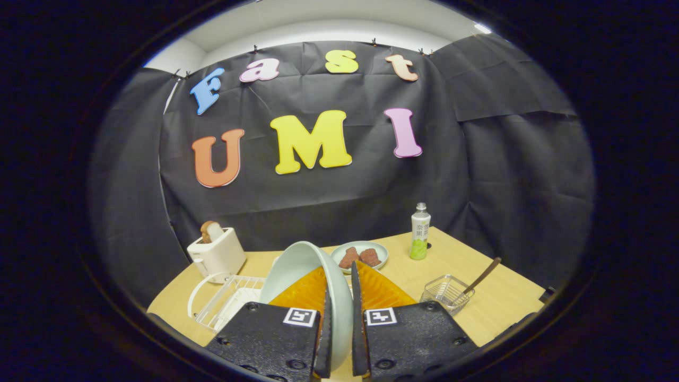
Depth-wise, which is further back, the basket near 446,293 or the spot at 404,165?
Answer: spot at 404,165
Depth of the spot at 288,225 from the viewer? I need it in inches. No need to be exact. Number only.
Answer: 29
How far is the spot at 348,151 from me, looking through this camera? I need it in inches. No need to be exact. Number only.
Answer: 29
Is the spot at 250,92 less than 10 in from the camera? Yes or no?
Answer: No
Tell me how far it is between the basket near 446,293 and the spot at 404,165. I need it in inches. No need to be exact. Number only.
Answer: 27
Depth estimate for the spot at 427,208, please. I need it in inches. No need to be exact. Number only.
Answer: 34
